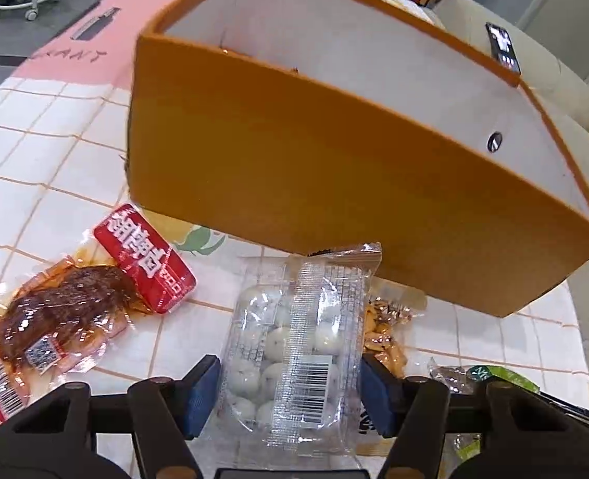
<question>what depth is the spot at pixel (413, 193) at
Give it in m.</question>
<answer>It's roughly 0.189m from the lens.</answer>
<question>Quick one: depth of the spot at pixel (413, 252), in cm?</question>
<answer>About 22.5cm from the camera.</answer>
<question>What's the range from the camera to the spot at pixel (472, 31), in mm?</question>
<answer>808mm from the camera.</answer>
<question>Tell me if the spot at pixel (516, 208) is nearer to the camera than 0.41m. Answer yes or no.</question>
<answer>yes</answer>
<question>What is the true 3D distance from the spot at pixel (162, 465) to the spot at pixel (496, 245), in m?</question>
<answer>That's roughly 0.211m.</answer>
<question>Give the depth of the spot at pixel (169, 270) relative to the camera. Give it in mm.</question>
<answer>188mm, roughly.</answer>
